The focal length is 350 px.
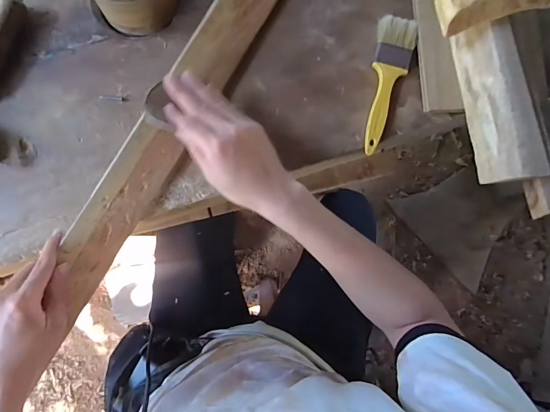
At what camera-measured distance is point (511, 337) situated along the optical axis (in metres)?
1.17

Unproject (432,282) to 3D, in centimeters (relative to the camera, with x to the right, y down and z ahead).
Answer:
(50.7, 24.9, 120.1)

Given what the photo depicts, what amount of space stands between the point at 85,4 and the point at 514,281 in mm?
1332

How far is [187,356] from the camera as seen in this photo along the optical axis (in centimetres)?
52.3

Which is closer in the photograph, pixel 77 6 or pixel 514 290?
pixel 77 6

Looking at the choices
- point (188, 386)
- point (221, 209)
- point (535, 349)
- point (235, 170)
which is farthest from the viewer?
point (535, 349)

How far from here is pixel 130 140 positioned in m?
0.40

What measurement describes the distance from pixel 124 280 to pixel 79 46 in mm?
834

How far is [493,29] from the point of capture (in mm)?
434

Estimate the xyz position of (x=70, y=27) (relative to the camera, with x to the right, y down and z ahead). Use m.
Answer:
(-0.267, -0.233, 0.442)

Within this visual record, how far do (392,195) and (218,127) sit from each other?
952mm

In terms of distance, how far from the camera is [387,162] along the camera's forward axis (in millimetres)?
1229

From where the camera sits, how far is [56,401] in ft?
3.64

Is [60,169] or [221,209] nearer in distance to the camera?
[60,169]

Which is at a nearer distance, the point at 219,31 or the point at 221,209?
the point at 219,31

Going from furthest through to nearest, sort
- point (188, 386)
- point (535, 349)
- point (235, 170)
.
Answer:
1. point (535, 349)
2. point (188, 386)
3. point (235, 170)

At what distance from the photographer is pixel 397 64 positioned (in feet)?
1.55

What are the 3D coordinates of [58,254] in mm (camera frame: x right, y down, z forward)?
(-244, 55, 379)

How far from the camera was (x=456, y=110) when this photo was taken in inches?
18.23

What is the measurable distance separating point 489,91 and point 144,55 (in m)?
0.42

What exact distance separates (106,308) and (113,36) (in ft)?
3.10

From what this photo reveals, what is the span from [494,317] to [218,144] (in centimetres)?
116.7

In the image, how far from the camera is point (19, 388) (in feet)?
1.12
